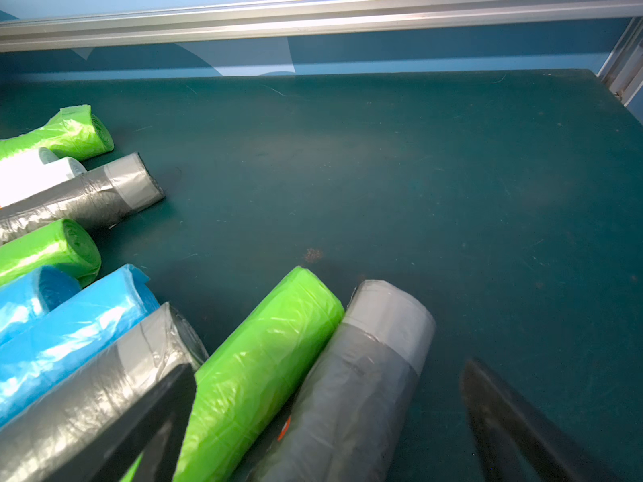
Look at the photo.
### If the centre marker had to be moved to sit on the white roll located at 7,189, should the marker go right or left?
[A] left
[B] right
[A]

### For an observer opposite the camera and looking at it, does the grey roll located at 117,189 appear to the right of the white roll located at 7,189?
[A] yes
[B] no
[B]

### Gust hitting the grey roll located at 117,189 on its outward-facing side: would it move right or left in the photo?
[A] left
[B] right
[B]

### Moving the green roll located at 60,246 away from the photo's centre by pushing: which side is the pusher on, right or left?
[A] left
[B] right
[B]

